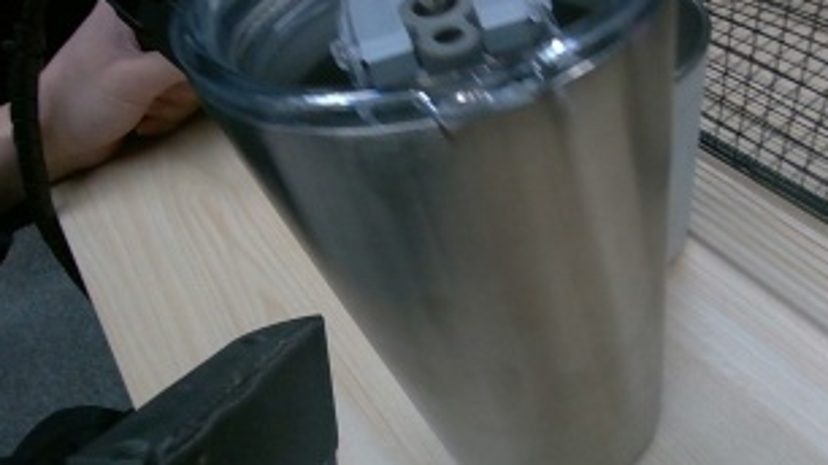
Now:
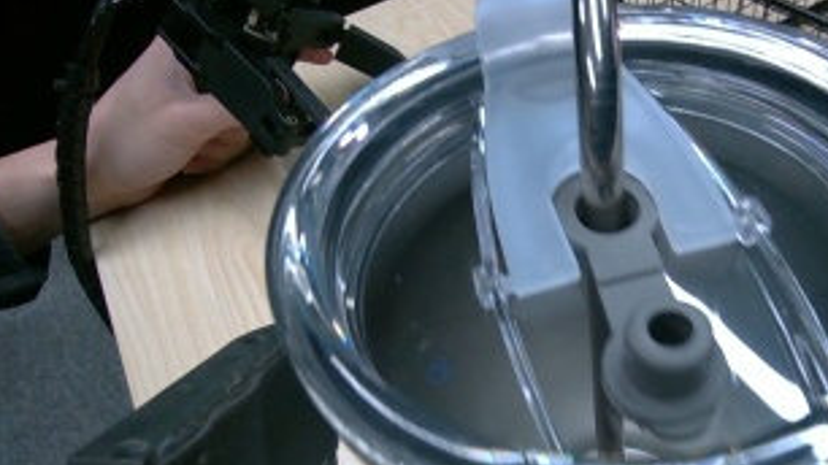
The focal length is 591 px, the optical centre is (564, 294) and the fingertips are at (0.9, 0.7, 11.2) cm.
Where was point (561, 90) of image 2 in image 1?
out of view
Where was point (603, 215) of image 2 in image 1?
[430, 4]
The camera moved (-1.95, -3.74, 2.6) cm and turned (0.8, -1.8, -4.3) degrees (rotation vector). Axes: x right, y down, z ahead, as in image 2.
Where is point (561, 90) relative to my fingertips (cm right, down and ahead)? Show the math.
In image 1: out of view, so can't triangulate
Estimated depth ≈ 8.3 cm
Right of the camera = (x - centre x) × depth / focal length = (561 - 564) × 8.3 / 591 = 0.0 cm
Down from the camera = (y - centre y) × depth / focal length = (90 - 294) × 8.3 / 591 = -2.9 cm
From the fingertips = (right, down, depth) - fingertips = (0.0, -2.9, 8.3) - (0.9, 0.7, 11.2) = (-0.9, -3.6, -2.9) cm
Would closing now pinch that exact spot? no
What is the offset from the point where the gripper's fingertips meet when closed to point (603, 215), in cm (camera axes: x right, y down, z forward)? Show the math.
In image 1: (430, 4)
Lens distortion: small
With the camera's turn undone = (430, 4) rotated by (-0.8, 1.8, 4.3) degrees = (472, 7)
Parallax in y = 7 - 215 = -208 px
Pixels from centre = 7 - 294 = -287 px
Depth = (focal length × move down - pixels from centre × move ahead) / parallax = (591 × (-3.74) - (-287) × 2.6) / (-208) = (-2210.34 - (-746.2)) / (-208) = -1464.14 / (-208) = 7.0 cm
Right of the camera = (x - centre x) × depth / focal length = (603 - 564) × 7.0 / 591 = 0.5 cm
Down from the camera = (y - centre y) × depth / focal length = (215 - 294) × 7.0 / 591 = -0.9 cm
From the fingertips = (right, down, depth) - fingertips = (0.5, -0.9, 7.0) - (0.9, 0.7, 11.2) = (-0.4, -1.6, -4.2) cm
Would closing now pinch that exact spot? no
